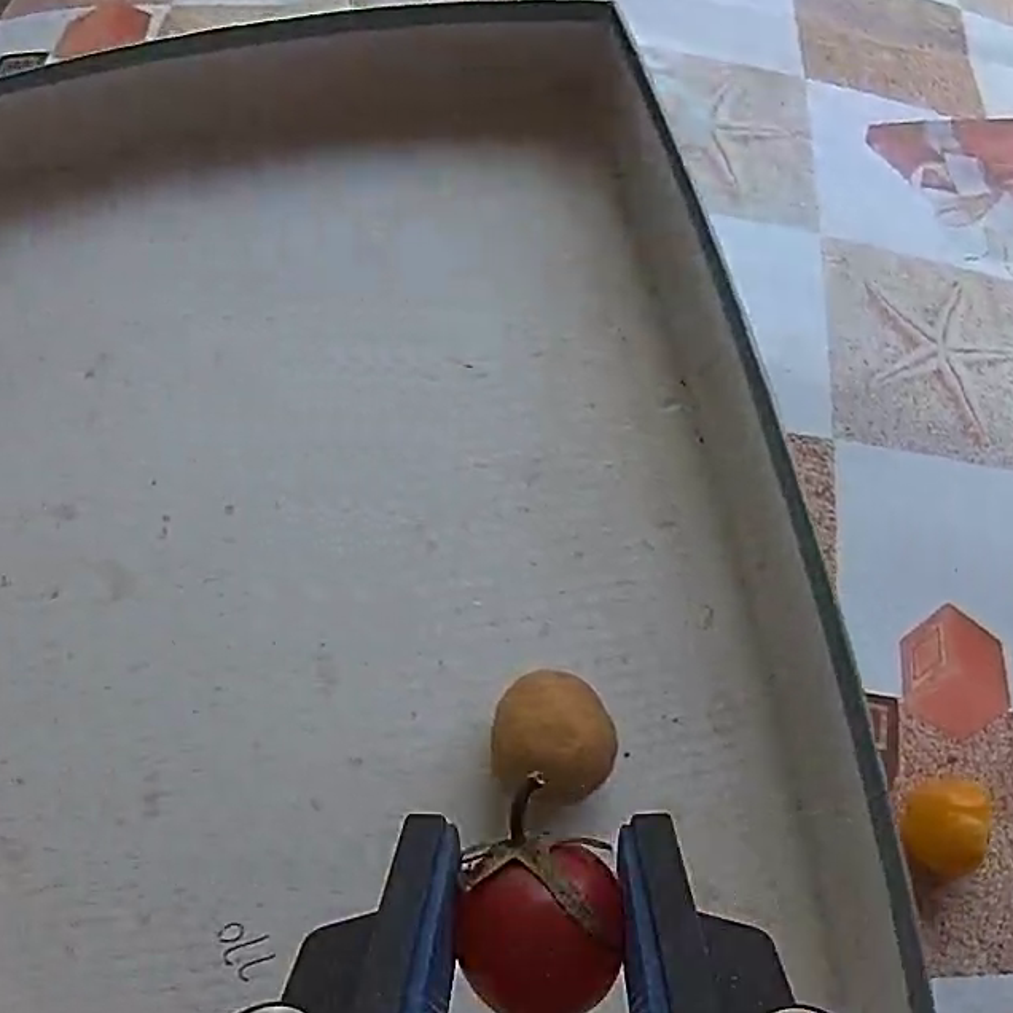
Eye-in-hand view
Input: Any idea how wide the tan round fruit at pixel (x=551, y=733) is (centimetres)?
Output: Best guess: 2.4 centimetres.
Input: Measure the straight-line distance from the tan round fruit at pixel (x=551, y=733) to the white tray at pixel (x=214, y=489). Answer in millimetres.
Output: Roughly 92 millimetres in a straight line.
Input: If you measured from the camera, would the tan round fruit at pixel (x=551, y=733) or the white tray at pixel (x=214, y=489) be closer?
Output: Closer: the tan round fruit
